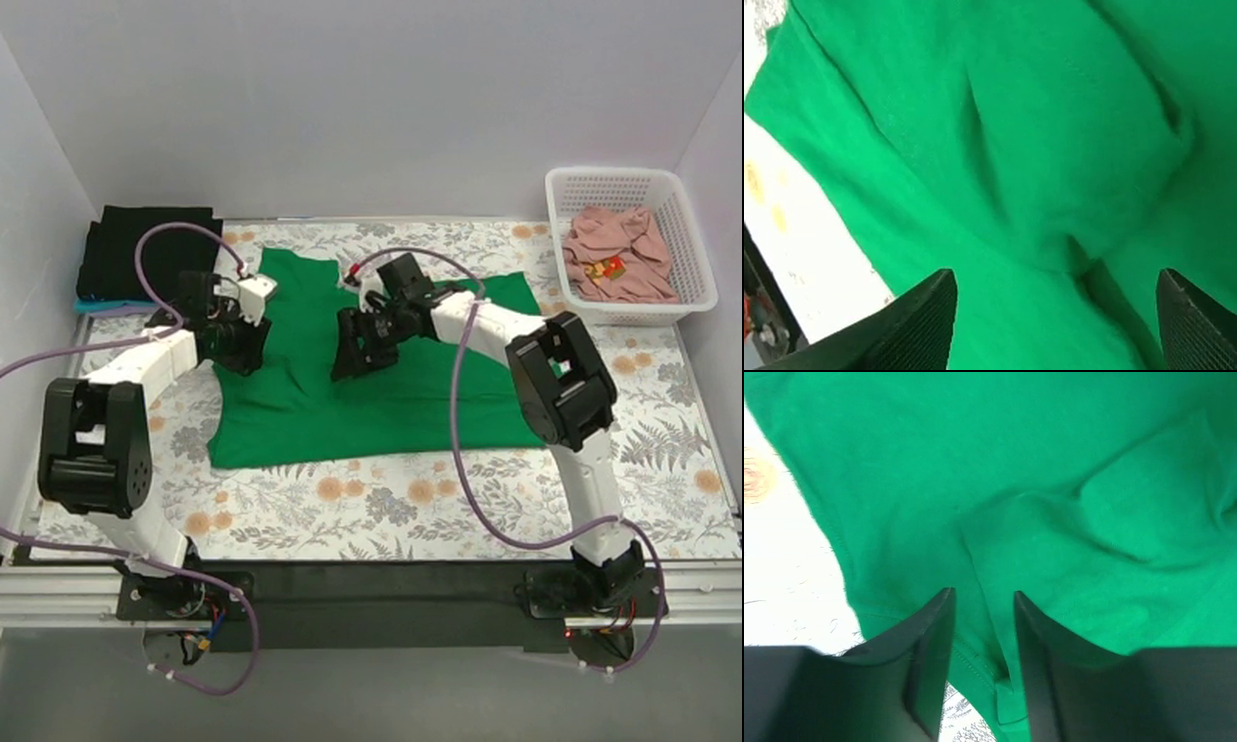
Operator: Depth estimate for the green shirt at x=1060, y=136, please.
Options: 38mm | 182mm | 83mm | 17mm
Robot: 182mm
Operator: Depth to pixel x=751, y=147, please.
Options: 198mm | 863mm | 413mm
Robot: 413mm
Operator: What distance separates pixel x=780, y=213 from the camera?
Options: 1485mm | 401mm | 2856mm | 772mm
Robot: 401mm
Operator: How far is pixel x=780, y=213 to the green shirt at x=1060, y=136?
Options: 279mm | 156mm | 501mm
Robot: 279mm
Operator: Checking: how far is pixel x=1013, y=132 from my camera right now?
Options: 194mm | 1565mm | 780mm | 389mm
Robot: 194mm
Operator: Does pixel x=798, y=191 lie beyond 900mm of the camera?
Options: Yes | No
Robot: No
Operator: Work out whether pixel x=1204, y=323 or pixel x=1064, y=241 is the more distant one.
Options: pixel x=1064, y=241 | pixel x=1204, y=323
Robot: pixel x=1064, y=241
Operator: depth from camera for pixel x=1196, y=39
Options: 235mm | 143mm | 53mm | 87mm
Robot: 143mm
